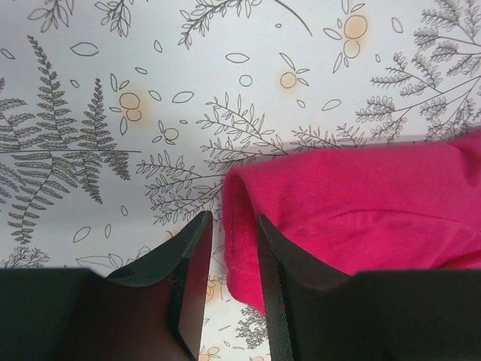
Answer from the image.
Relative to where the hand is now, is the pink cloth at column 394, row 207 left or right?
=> Right
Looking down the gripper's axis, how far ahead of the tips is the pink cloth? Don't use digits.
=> Two centimetres
